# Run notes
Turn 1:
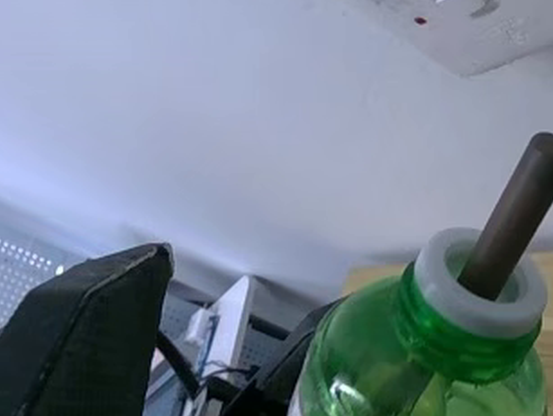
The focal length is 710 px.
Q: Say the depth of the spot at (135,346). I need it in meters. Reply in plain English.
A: Roughly 0.094 metres.
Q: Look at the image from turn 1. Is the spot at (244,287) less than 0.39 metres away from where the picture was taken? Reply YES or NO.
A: NO
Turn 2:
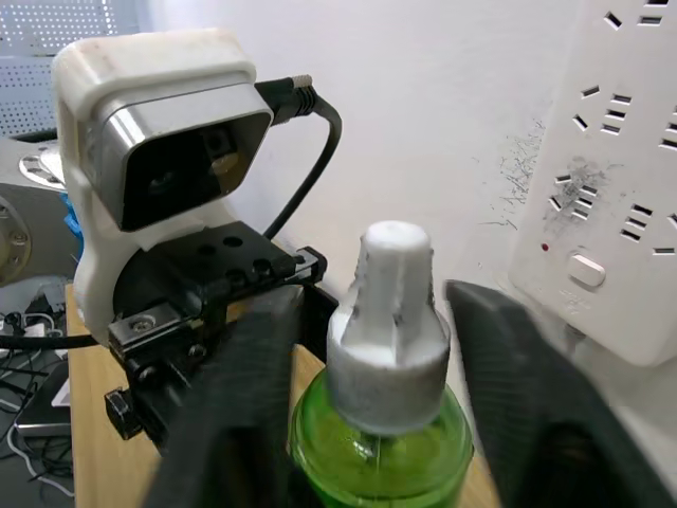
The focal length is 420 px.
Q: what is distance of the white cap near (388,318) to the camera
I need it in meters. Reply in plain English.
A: Around 0.082 metres.
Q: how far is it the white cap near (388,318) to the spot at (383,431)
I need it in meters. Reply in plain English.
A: It comes to 0.025 metres.
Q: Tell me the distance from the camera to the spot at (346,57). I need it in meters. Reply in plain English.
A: About 0.372 metres.
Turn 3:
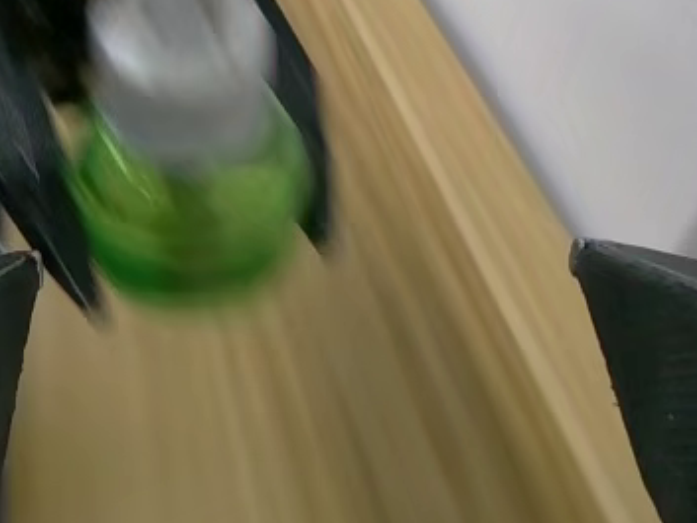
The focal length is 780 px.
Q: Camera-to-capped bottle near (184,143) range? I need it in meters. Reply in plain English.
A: Estimated at 0.128 metres.
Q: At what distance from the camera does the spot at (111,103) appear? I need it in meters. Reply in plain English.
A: Maybe 0.125 metres.
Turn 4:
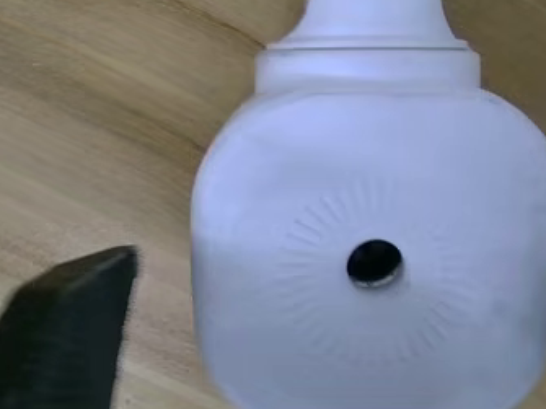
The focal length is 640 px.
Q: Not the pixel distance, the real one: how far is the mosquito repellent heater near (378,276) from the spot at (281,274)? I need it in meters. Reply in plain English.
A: I get 0.014 metres.
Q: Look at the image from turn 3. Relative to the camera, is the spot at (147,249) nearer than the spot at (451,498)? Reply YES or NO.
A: YES
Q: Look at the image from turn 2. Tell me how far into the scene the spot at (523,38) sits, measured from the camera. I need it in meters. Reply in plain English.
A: The spot at (523,38) sits about 0.221 metres away.
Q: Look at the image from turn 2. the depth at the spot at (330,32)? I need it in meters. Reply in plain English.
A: Roughly 0.382 metres from the viewpoint.
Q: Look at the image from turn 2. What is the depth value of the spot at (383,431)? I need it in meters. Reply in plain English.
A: I'd estimate 0.086 metres.
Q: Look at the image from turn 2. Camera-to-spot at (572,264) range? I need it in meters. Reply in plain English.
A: Estimated at 0.196 metres.
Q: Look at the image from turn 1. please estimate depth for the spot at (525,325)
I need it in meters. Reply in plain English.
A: 0.113 metres or so.
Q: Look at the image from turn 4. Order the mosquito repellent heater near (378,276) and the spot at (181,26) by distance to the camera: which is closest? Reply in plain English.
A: It's the mosquito repellent heater near (378,276).
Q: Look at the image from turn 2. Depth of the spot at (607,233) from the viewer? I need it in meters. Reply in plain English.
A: It's about 0.179 metres away.
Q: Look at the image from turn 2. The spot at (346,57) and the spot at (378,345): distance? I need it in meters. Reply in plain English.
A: Roughly 0.350 metres in a straight line.
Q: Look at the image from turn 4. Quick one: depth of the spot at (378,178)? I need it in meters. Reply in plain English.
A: Roughly 0.084 metres.
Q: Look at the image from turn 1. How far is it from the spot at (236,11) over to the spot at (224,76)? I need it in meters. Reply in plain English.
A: It's about 0.083 metres.
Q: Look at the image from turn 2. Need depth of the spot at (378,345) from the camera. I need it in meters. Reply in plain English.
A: Estimated at 0.083 metres.
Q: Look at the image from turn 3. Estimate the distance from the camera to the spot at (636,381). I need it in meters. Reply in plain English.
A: Depth: 0.096 metres.
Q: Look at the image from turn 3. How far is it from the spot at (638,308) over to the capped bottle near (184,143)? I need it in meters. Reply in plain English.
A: Roughly 0.074 metres in a straight line.
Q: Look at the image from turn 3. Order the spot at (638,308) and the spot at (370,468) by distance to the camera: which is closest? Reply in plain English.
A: The spot at (638,308), I think.
